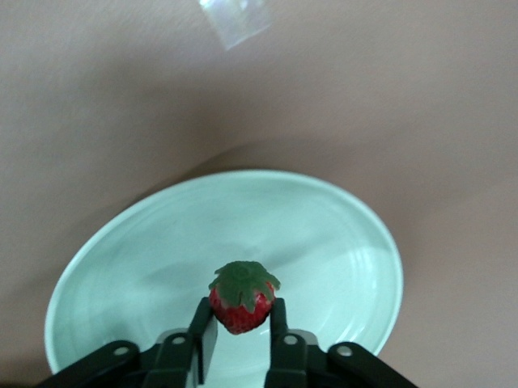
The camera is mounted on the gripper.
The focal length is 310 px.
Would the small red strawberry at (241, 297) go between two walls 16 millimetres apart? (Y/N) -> N
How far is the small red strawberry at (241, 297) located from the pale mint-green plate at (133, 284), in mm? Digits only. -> 68
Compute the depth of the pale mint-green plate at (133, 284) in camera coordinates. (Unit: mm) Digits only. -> 175
